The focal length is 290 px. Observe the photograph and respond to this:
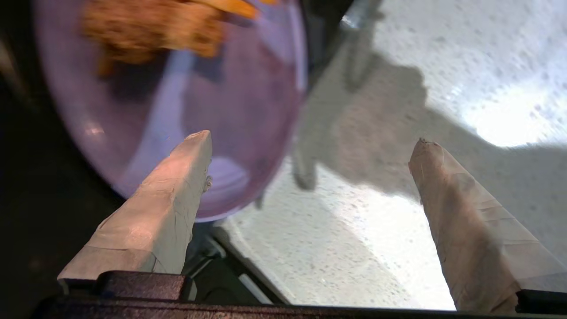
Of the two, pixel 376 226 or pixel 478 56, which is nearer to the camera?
pixel 478 56

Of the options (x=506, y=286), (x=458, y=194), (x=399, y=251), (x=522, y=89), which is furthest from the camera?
(x=399, y=251)

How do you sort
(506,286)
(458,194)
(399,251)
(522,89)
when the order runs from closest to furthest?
(506,286) < (458,194) < (522,89) < (399,251)

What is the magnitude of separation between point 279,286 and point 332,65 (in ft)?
0.733

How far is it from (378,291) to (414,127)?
0.151m

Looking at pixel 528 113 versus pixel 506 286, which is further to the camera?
pixel 528 113

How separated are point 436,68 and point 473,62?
0.070 ft

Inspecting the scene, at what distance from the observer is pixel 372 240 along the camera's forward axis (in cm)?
24.2

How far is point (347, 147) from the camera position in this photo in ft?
0.740

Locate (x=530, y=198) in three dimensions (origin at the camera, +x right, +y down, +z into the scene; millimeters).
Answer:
(166, 26, 189)

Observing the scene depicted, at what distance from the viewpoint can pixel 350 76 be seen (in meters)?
0.208

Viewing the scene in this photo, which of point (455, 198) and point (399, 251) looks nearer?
point (455, 198)

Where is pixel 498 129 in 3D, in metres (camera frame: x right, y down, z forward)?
(0.140, -0.020, 0.184)

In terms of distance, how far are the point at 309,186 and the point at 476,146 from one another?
0.418 ft

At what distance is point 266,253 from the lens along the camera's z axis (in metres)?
0.289

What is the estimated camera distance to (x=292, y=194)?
0.257m

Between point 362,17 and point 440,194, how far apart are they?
14.4 cm

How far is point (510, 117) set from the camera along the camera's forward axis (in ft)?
0.591

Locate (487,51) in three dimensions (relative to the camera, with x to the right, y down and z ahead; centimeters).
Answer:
(12.6, -6.7, 17.4)

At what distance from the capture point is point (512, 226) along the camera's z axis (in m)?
0.078

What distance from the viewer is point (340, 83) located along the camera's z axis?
0.696 feet

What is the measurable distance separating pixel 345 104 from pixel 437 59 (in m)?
0.067

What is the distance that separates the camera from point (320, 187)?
0.245 meters
